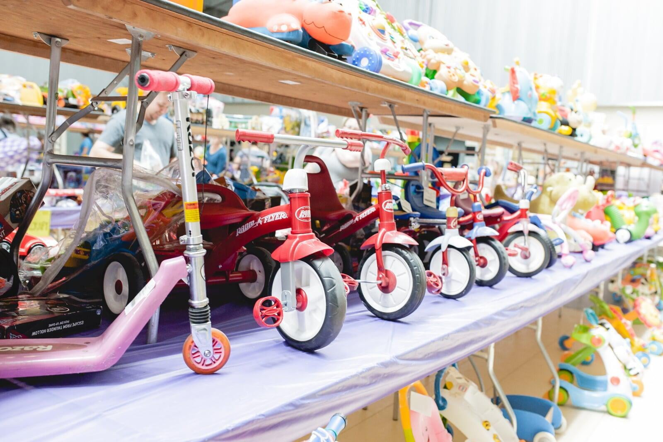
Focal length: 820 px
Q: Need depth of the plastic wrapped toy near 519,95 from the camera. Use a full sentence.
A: In this image, the depth of the plastic wrapped toy near 519,95 is roughly 452.0 cm.
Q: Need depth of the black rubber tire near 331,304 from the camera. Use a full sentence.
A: In this image, the depth of the black rubber tire near 331,304 is roughly 205.7 cm.
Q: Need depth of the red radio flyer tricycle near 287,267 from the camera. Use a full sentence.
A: In this image, the depth of the red radio flyer tricycle near 287,267 is roughly 213.0 cm.
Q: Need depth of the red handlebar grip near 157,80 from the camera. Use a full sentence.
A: In this image, the depth of the red handlebar grip near 157,80 is roughly 179.2 cm.
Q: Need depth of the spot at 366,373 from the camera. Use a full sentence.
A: In this image, the depth of the spot at 366,373 is roughly 204.0 cm.
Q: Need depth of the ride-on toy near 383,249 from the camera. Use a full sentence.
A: In this image, the depth of the ride-on toy near 383,249 is roughly 248.8 cm.
